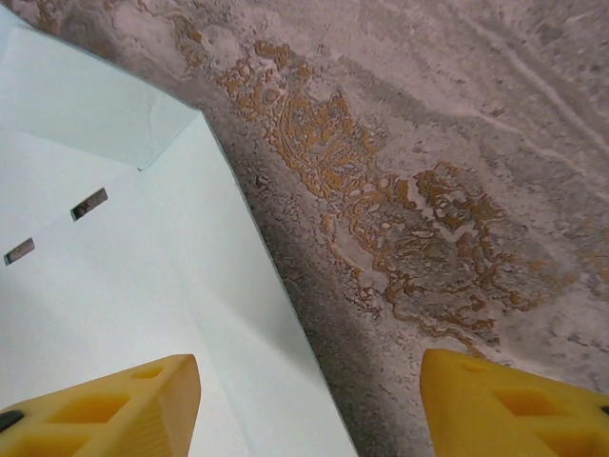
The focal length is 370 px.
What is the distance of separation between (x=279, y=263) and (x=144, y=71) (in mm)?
87

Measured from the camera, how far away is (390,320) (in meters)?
0.114

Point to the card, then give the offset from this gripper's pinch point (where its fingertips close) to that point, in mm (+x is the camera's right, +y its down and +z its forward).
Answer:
(114,286), offset (-76, -13, 51)

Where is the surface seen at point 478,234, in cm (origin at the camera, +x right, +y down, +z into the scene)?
(4.9, 0.2, 10.6)

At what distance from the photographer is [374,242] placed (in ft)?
0.377

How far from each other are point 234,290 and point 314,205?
4.0 centimetres

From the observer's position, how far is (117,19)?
0.139 m

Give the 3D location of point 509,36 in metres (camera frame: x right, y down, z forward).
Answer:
(0.056, -0.053, 0.102)

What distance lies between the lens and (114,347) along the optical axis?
0.145 metres

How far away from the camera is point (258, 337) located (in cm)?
12.5

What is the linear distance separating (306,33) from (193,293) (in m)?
0.096

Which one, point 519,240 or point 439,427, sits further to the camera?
point 519,240

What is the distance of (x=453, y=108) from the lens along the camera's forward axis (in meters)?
0.107

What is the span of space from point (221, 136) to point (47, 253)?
0.093 meters

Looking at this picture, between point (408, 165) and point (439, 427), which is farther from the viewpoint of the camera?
point (408, 165)

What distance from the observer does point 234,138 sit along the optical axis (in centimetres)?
12.7

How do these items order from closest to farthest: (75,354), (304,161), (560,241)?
(560,241)
(304,161)
(75,354)

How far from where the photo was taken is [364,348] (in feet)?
0.384
